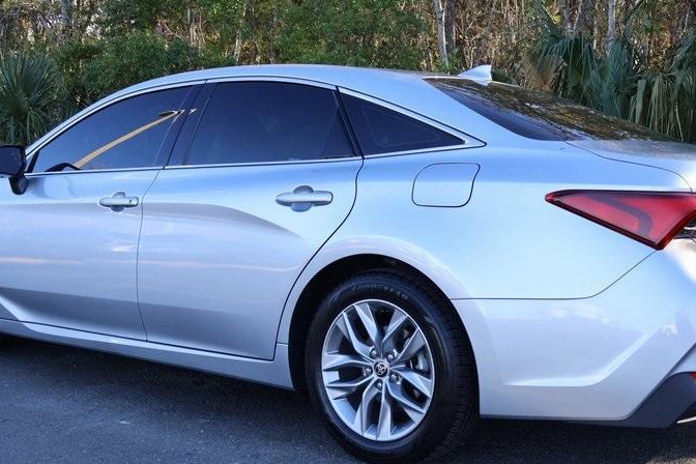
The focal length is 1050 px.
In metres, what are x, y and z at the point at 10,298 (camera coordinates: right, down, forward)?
(-1.83, 0.36, 5.72)

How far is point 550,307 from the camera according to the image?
11.9 feet

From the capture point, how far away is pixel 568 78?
10.0m

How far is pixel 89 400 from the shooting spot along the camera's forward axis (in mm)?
5271

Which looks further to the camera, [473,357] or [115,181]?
[115,181]

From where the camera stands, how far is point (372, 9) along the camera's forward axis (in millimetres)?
15917

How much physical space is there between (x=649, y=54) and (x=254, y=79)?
6.53 metres

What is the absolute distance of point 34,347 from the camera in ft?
21.2

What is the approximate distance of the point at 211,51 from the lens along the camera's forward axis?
17.3 m

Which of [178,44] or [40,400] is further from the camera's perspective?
[178,44]

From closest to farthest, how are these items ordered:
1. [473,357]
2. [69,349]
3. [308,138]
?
1. [473,357]
2. [308,138]
3. [69,349]

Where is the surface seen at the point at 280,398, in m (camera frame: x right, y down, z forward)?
(-0.34, 0.84, 5.27)

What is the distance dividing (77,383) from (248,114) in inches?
72.0

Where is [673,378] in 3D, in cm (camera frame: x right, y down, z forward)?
(109, 49, 348)

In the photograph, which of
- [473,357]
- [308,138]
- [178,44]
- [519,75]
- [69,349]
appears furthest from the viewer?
[178,44]

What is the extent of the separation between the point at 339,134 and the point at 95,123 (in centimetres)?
172

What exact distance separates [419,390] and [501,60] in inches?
590

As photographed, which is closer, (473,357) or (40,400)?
(473,357)

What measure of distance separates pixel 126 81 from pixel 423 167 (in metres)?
12.1

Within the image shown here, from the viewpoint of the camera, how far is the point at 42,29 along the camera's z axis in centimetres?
2803

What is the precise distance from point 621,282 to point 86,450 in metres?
2.36

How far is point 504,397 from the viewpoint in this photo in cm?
377

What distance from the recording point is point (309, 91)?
15.5 feet
